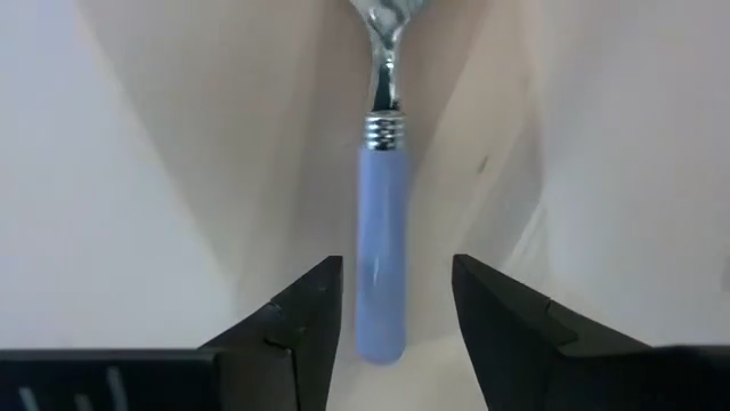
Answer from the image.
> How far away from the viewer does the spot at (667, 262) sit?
0.142 meters
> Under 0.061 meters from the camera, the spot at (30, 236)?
nope
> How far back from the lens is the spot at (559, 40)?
0.106 meters
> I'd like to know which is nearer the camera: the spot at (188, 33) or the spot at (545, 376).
the spot at (545, 376)
